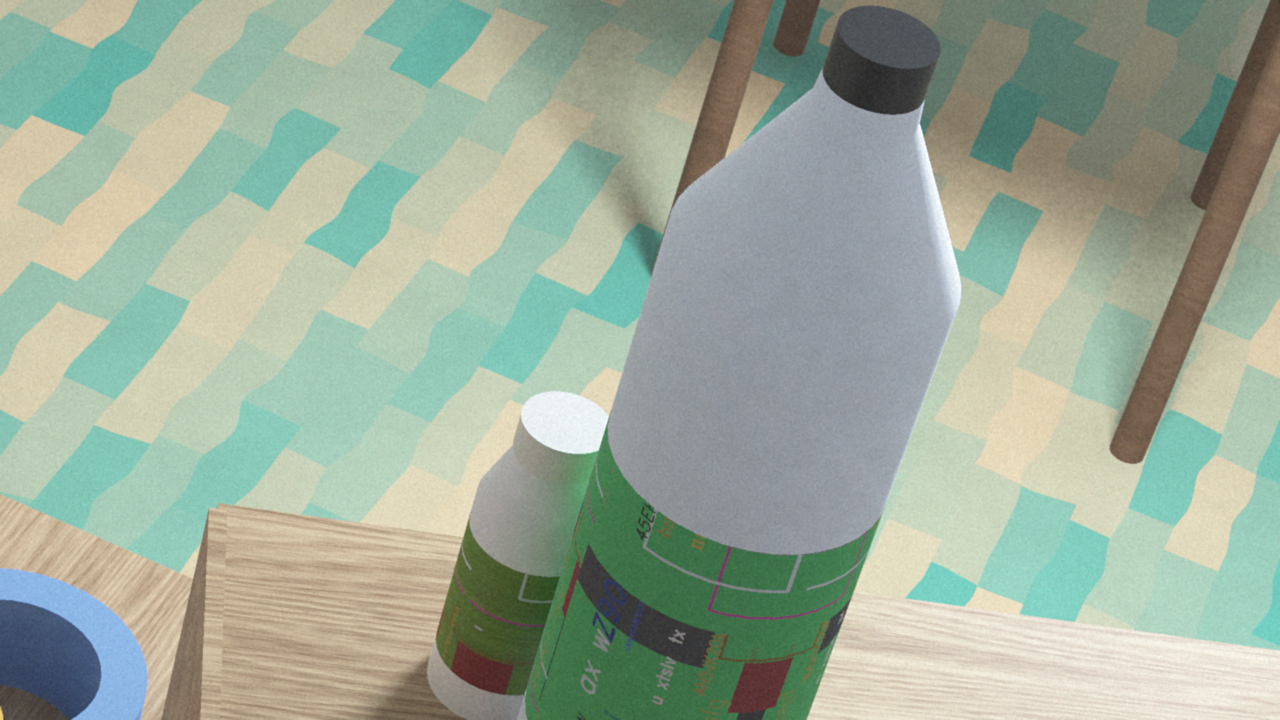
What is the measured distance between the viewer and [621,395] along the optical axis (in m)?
1.152

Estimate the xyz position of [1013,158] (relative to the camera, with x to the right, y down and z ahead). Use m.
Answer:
(0.316, -0.170, 3.271)

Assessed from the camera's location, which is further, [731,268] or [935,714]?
[935,714]

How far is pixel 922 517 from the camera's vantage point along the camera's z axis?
2.867m

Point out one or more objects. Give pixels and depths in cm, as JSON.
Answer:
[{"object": "bottle", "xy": [514, 558], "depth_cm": 123.6}]

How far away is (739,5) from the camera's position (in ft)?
9.361

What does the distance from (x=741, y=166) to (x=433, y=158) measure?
198.2cm

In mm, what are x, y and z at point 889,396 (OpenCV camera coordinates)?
(72, 10, 1111)

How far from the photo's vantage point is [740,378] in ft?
3.616

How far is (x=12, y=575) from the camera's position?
5.207 feet

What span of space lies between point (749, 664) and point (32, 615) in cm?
50.0

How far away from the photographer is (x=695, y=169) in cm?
294.1

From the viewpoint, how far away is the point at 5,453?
2.681 meters

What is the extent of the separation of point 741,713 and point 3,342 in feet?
5.476

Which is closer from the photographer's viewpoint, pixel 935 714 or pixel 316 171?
pixel 935 714

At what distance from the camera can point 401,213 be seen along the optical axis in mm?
3005

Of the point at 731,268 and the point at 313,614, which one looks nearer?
the point at 731,268

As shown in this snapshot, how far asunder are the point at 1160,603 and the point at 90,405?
796mm
